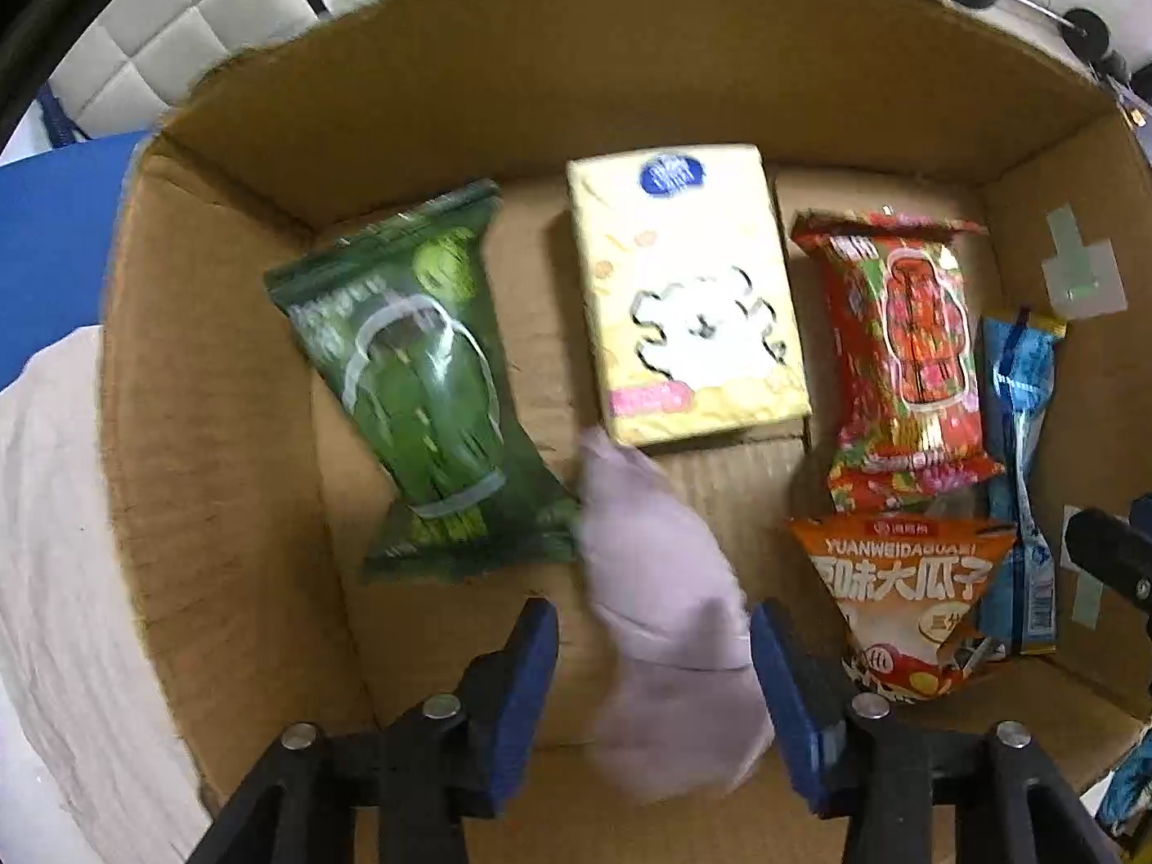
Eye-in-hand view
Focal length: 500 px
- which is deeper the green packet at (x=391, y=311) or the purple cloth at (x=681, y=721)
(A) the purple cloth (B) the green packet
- A
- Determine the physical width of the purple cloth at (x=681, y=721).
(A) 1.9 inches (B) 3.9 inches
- A
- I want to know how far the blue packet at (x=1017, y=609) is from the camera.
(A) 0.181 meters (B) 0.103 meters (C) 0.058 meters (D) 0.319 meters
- A
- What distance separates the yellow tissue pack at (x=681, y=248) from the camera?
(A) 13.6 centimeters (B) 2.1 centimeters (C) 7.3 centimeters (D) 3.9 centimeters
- A
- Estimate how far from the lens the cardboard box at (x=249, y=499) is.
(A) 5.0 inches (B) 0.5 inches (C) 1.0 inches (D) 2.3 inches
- A
